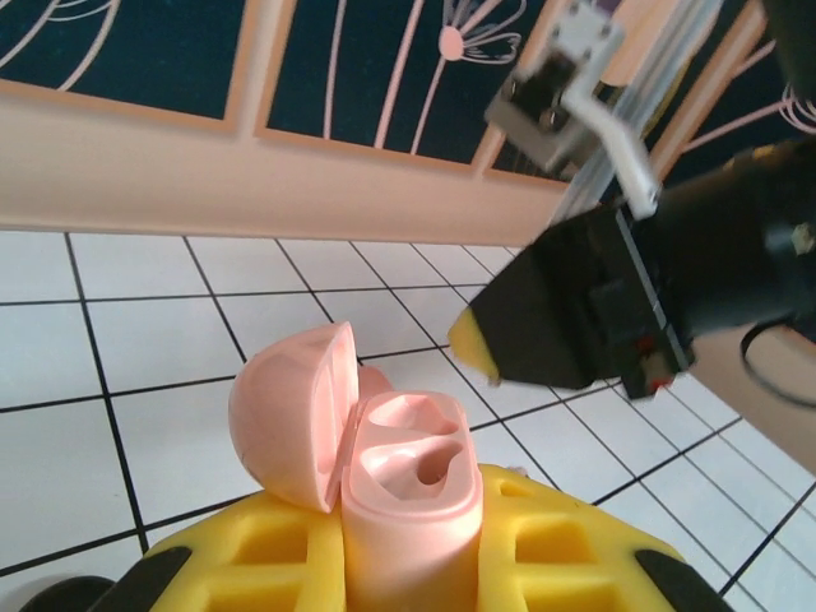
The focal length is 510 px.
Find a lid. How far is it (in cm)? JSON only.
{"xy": [296, 402], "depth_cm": 6.7}
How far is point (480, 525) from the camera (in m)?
0.067
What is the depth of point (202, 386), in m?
0.364
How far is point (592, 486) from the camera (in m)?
0.435
